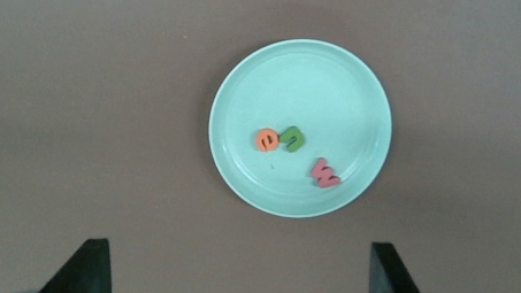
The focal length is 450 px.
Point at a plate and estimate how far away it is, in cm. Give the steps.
Pixel: (309, 85)
Edges: (209, 128), (391, 128)
Apparent size = 391 − 209 = 182 px
True size ≈ 19.8 cm
Depth = focal length × true size / apparent size = 450 × 19.8 / 182 = 49.0 cm
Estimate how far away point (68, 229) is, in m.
0.514
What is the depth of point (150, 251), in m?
0.523
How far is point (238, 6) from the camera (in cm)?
48.3
